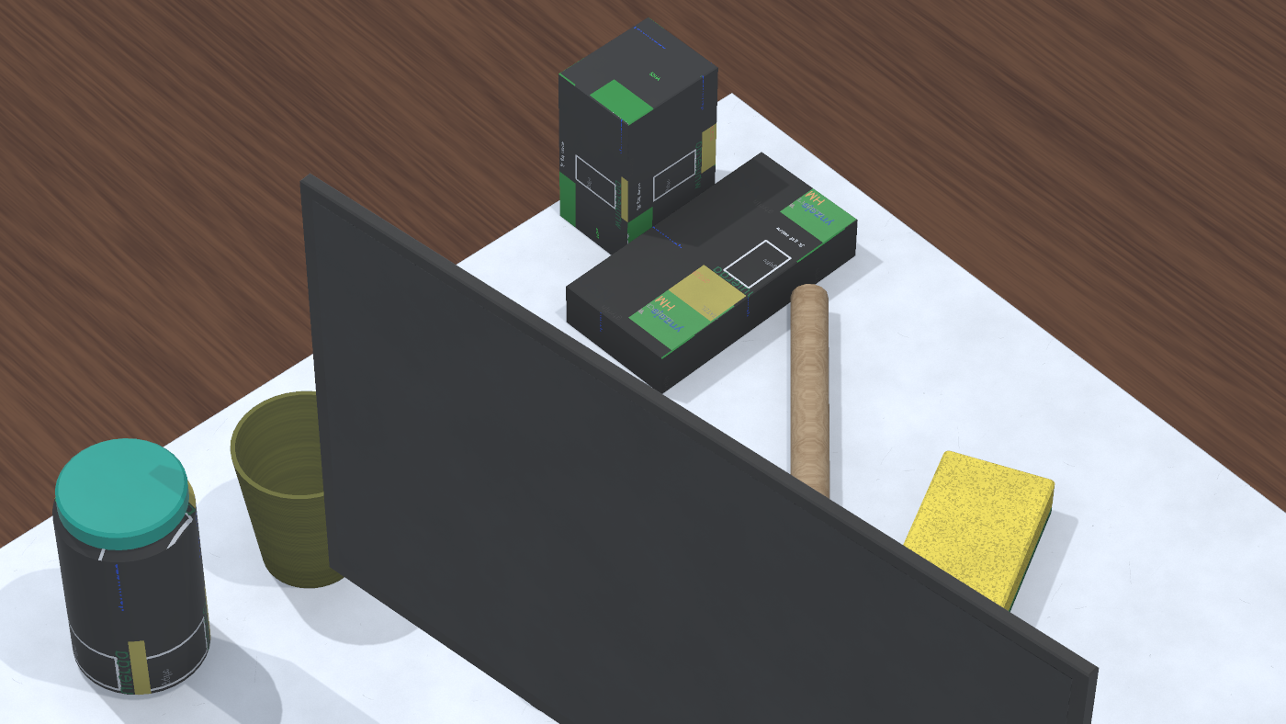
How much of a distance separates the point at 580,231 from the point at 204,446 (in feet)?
1.014

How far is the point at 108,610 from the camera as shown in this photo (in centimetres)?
241.9

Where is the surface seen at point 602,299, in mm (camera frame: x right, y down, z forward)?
(-27, -40, 2664)

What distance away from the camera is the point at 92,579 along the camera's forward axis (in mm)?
2402

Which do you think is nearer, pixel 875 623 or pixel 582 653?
pixel 875 623

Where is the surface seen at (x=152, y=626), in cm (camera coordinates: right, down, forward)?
(-29.3, 15.7, 243.2)

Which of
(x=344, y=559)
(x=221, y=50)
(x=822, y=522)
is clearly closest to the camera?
(x=822, y=522)

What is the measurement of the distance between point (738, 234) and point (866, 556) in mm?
716

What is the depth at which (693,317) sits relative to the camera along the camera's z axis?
2653 millimetres

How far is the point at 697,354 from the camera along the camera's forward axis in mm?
2659

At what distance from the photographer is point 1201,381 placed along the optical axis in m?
3.673

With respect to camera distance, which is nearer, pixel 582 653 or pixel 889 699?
pixel 889 699

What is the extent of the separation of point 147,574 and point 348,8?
1.674 meters

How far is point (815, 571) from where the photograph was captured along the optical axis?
2.053 metres

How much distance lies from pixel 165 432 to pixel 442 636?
4.274ft

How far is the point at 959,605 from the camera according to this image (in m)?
1.984

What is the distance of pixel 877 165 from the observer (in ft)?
12.661

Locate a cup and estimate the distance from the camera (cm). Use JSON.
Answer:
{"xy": [285, 487], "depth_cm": 256.0}
